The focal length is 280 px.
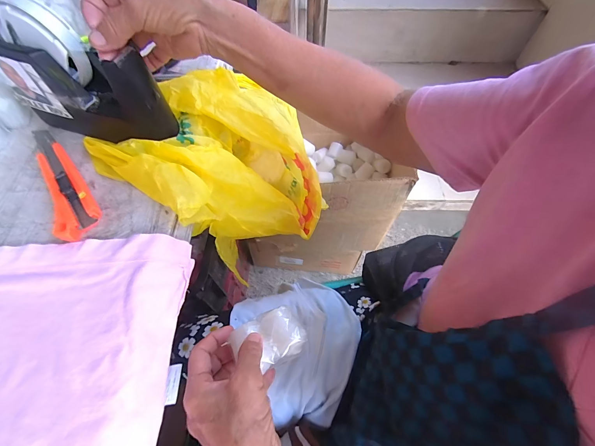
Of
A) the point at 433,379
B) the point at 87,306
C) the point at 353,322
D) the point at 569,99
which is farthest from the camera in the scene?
the point at 353,322

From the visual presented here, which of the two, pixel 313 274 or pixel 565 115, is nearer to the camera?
pixel 565 115

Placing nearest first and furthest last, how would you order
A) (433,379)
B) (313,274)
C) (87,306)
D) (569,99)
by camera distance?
(569,99), (433,379), (87,306), (313,274)

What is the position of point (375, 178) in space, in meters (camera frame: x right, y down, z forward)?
(0.151, -0.086, 0.543)

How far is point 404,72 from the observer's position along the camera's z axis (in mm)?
1252

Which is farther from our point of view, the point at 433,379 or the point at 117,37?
the point at 117,37

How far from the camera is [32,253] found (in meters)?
0.266

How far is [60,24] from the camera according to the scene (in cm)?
26.3

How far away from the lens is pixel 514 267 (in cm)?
18.8

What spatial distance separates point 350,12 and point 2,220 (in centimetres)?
121.8

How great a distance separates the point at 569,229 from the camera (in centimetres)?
16.2

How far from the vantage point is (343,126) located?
11.96 inches

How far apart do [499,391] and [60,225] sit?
37.8cm

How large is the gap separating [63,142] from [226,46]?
0.242 m

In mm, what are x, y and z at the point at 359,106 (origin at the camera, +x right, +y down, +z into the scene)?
(63, -120, 284)

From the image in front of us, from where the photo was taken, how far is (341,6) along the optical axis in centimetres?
110.3

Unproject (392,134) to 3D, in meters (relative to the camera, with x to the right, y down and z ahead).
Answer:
(0.099, -0.092, 0.289)

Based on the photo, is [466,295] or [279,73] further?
[279,73]

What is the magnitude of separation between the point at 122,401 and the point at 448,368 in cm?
24.1

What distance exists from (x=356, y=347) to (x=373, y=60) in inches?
49.80

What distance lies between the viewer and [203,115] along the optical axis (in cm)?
36.2

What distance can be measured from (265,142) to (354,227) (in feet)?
1.215

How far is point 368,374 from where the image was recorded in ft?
1.096
